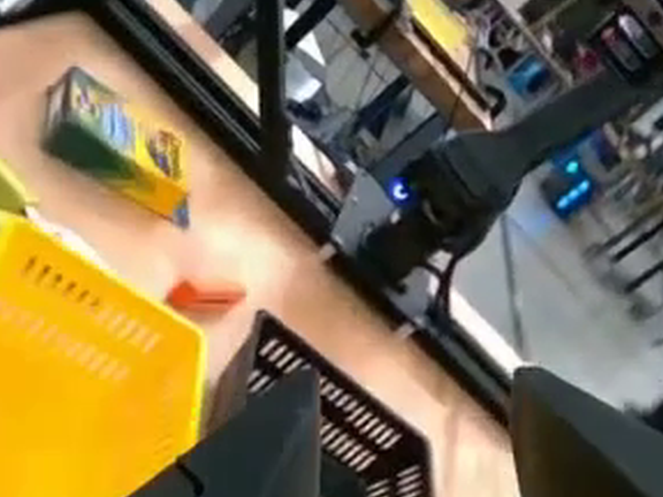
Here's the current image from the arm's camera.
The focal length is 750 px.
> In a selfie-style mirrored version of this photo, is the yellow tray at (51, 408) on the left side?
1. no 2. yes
1.
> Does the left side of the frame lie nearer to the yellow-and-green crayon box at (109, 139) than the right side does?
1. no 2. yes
2.
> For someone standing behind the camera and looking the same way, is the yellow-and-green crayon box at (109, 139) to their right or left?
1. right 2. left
2.
